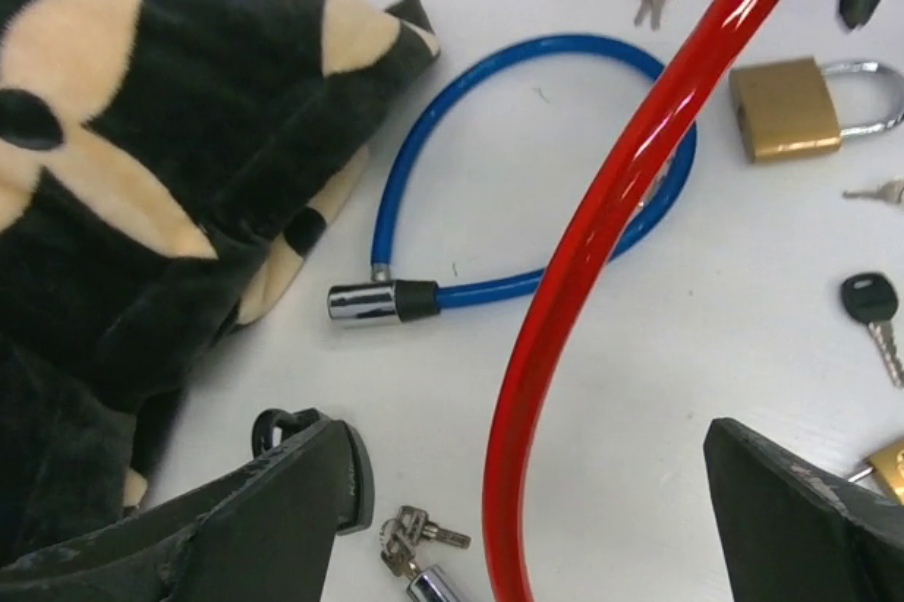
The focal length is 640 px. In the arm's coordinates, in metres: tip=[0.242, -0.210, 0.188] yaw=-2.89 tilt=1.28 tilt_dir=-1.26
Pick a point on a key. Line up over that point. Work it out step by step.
Key: pixel (869, 296)
Going straight down, the gripper lands at: (600, 528)
Gap right in the picture ≈ 0.147 m
Gap up in the picture ≈ 0.113 m
Picture right, in the arm's axes = (cos(yaw), sin(yaw)) = (cos(-2.89), sin(-2.89)) = (-0.969, -0.249)
Picture up, in the arm's axes = (-sin(yaw), cos(yaw)) = (0.249, -0.969)
Move = gap right * picture right + gap up * picture up = 0.147 * (-0.969, -0.249) + 0.113 * (0.249, -0.969) = (-0.114, -0.146) m
Goal = tip + move = (0.242, -0.210) + (-0.114, -0.146) = (0.128, -0.356) m
Distance to move = sqrt((-0.114)^2 + (-0.146)^2) = 0.185 m
Lined up already (within 0.02 m)? 0.185 >= 0.02, so no
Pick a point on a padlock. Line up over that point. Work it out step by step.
Padlock: pixel (791, 125)
Going straight down, the gripper lands at: (600, 528)
Gap right in the picture ≈ 0.123 m
Gap up in the picture ≈ 0.220 m
Picture right, in the arm's axes = (cos(yaw), sin(yaw)) = (cos(-2.89), sin(-2.89)) = (-0.969, -0.249)
Picture up, in the arm's axes = (-sin(yaw), cos(yaw)) = (0.249, -0.969)
Move = gap right * picture right + gap up * picture up = 0.123 * (-0.969, -0.249) + 0.220 * (0.249, -0.969) = (-0.064, -0.244) m
Goal = tip + move = (0.242, -0.210) + (-0.064, -0.244) = (0.178, -0.454) m
Distance to move = sqrt((-0.064)^2 + (-0.244)^2) = 0.252 m
Lined up already (within 0.02 m)? 0.252 >= 0.02, so no
